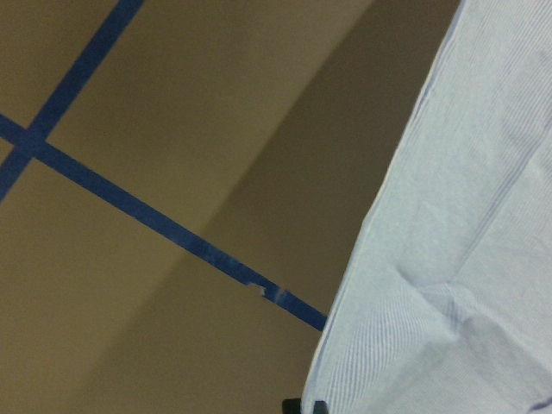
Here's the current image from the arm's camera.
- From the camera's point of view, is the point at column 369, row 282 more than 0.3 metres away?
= no
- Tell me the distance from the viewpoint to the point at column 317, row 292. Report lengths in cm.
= 24.4
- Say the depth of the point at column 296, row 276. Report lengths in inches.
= 9.5
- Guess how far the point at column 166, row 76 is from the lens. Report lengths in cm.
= 21.2
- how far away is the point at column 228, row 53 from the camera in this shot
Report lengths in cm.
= 21.7
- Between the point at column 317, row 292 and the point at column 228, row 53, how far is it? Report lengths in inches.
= 5.8
